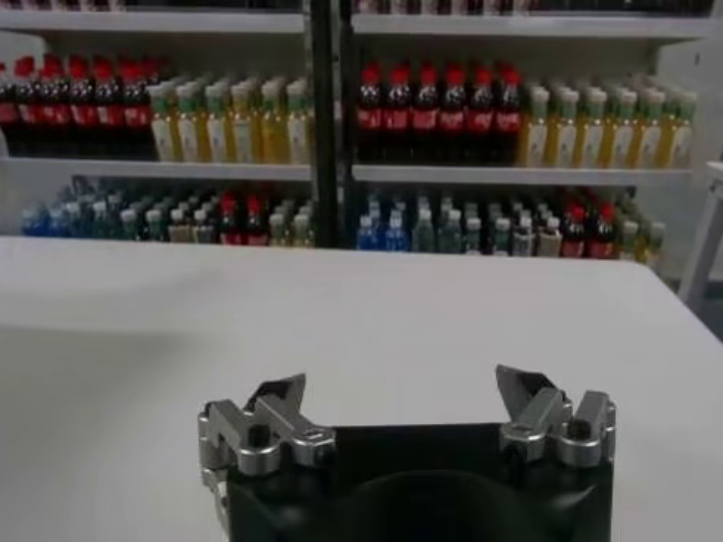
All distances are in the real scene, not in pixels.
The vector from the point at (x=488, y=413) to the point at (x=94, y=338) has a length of 0.356 m.
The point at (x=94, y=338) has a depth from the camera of 0.460 m.
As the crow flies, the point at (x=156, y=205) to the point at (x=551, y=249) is 1.128 m.
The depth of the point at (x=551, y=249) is 1.292 m.
